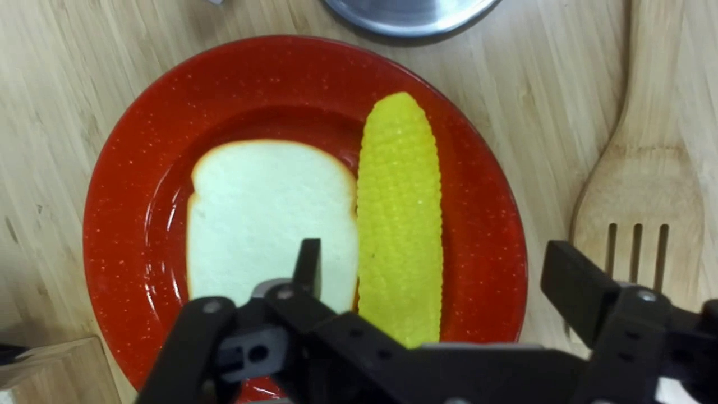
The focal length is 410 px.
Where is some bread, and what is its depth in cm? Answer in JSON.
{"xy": [272, 198], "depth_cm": 22.5}
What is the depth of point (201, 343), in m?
0.093
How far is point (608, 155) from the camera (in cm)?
20.2
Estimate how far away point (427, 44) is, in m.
0.214
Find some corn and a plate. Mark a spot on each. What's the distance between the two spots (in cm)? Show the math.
Corn: pixel (400, 177), depth ≈ 17.8 cm
Plate: pixel (270, 87), depth ≈ 21.7 cm
Difference in the image plane ≈ 8.2 cm
Depth difference = 21.7 − 17.8 = 3.9 cm
Straight-line distance = √(difference in the image plane² + depth difference²) = √(8.2² + 3.9²) = 9.1 cm
